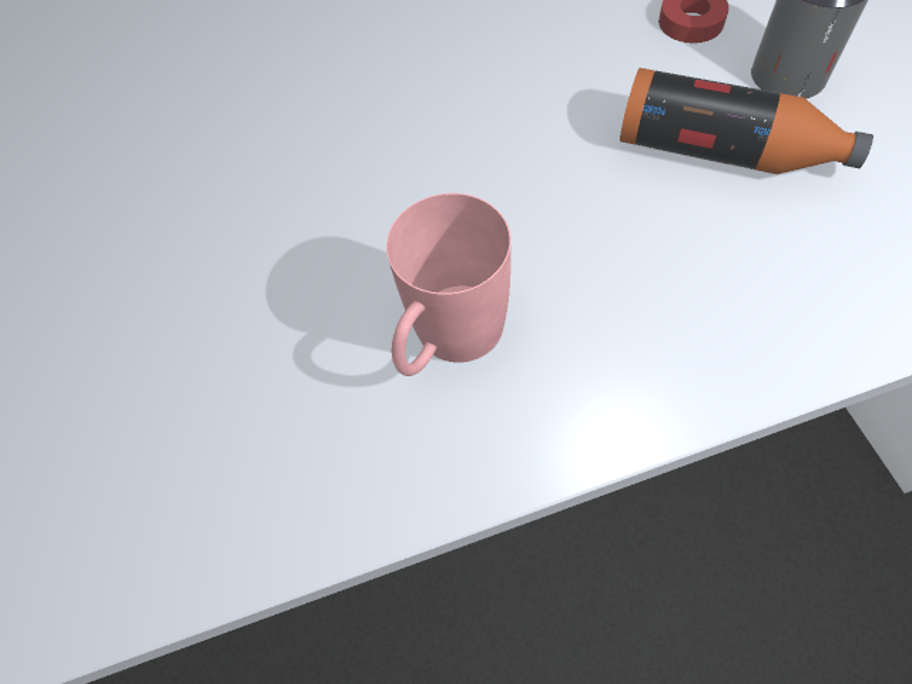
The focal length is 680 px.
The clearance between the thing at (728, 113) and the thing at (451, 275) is 0.196 meters.
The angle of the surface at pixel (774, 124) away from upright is 55 deg.
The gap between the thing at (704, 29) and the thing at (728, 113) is 0.112 meters.
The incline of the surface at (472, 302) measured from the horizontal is 89 deg.
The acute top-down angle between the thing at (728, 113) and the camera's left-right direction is 21 deg.
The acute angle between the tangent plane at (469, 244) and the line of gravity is 3 deg.
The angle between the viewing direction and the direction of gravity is 29 deg.
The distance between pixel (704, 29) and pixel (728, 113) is 0.179 meters.
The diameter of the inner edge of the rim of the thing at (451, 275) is 0.087 meters.
